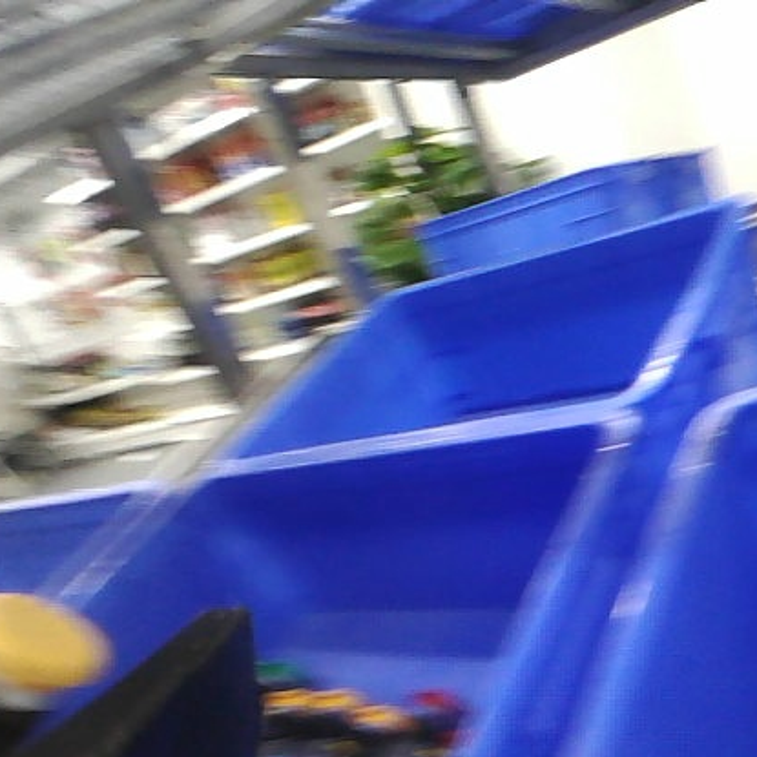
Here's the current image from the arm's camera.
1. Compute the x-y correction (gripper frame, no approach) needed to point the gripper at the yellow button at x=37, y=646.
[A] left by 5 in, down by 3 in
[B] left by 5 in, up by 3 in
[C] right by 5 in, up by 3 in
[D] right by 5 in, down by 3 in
[A] left by 5 in, down by 3 in
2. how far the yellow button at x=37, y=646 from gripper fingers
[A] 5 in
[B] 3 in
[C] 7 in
[C] 7 in
